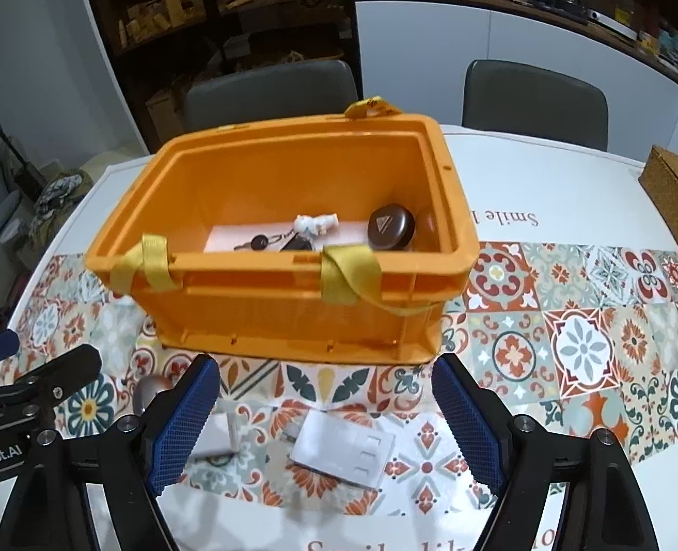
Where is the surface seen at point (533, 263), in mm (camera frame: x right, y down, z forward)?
(240, -14, 341)

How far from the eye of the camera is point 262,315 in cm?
24.8

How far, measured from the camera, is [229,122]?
0.597 meters

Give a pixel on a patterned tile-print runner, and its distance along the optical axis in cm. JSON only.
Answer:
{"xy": [579, 332], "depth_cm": 27.8}

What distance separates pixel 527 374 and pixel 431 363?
0.102m

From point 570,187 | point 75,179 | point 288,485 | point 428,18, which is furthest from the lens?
point 75,179

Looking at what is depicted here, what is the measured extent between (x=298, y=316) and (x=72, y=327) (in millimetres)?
371

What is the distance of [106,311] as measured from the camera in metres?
0.353

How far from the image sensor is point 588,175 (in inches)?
17.51

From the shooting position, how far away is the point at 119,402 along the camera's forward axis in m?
0.274

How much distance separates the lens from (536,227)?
0.374 meters

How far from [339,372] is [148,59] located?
1.360 meters

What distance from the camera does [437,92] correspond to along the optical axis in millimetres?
833

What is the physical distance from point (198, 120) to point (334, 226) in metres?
0.460

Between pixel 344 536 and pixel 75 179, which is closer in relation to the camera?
pixel 344 536

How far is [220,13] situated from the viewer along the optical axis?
686 mm

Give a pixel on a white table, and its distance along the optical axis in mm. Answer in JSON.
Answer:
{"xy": [552, 176], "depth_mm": 443}

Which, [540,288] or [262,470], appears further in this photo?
[540,288]

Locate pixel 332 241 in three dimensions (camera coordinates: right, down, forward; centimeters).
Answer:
(-0.7, -4.0, 37.1)
